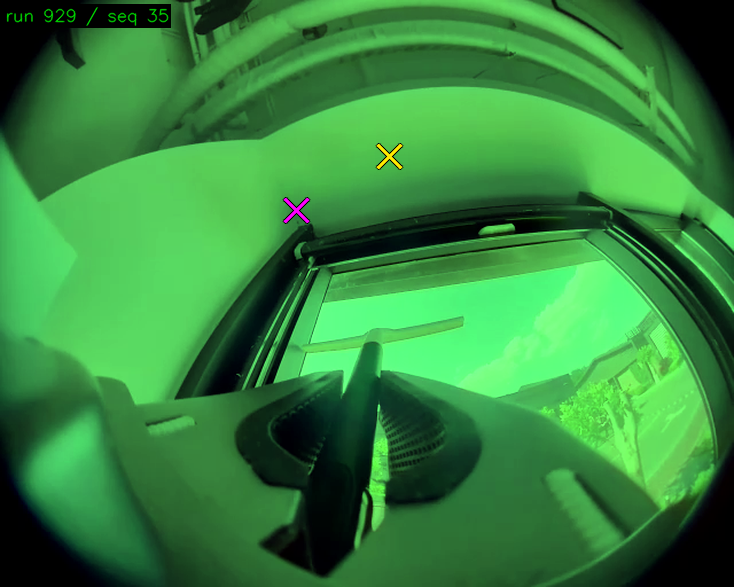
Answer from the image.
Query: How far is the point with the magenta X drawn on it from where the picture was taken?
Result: Estimated at 43.2 cm.
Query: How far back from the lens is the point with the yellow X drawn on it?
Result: Roughly 33.0 cm.
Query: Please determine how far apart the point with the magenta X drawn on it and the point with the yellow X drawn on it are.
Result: Roughly 27.3 cm in a straight line.
